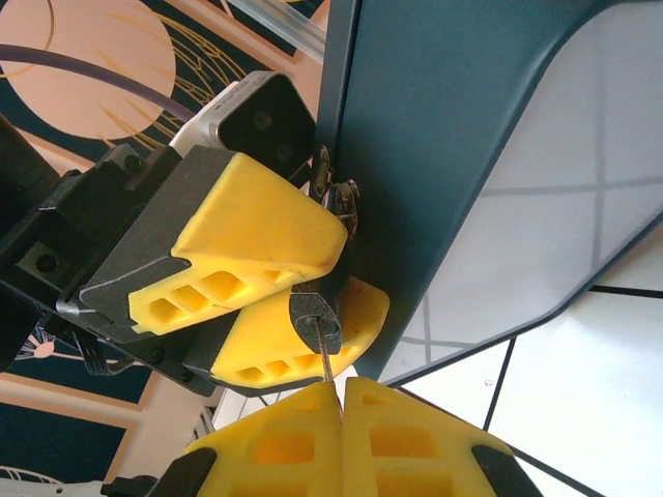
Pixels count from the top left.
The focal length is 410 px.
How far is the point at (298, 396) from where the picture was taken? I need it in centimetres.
It's roughly 8.1 cm from the lens.
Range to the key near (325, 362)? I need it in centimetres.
11.3 cm.
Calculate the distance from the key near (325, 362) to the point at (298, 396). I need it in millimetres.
Just about 32 mm.
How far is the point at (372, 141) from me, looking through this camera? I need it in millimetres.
119 mm from the camera.
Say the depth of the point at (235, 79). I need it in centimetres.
I'd estimate 75.2 cm.
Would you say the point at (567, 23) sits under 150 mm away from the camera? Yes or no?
yes
